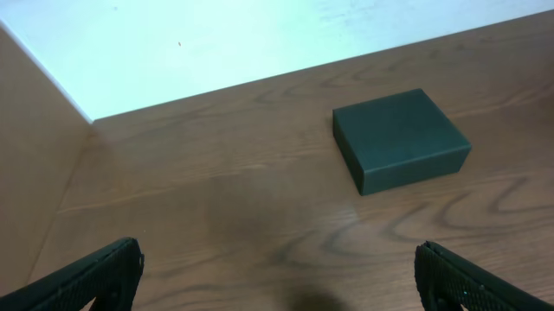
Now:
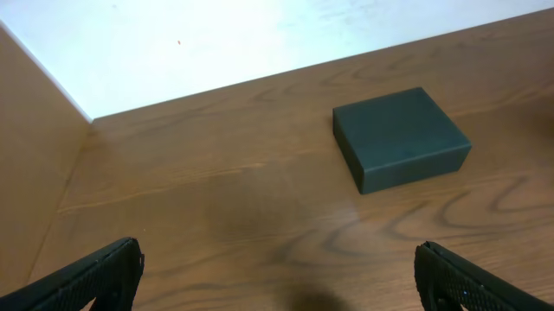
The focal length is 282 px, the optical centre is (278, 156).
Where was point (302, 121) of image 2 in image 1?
[302, 122]
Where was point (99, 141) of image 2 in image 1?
[99, 142]
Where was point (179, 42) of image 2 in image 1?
[180, 44]
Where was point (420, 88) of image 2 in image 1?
[420, 90]
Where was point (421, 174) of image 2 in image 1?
[421, 176]
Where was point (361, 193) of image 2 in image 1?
[361, 194]
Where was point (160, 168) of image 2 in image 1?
[160, 169]
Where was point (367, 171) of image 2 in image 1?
[367, 172]
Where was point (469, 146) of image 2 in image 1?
[469, 147]
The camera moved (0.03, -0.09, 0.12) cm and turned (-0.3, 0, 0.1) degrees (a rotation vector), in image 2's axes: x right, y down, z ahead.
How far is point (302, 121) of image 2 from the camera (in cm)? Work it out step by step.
Match in image 1: (302, 122)
Lens distortion: small
Without the rotation = (302, 122) rotated by (0.3, 0, -0.1) degrees = (302, 120)
Parallax in y = 120 − 121 = -1 px, too small to triangulate
Depth by eye ≈ 72.7 cm
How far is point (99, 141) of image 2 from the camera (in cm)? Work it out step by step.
Match in image 1: (99, 142)
Lens distortion: small
Without the rotation = (99, 142) rotated by (0.3, 0, -0.1) degrees = (99, 141)
Parallax in x = 99 − 99 = 0 px, too small to triangulate
Depth by eye ≈ 81.7 cm
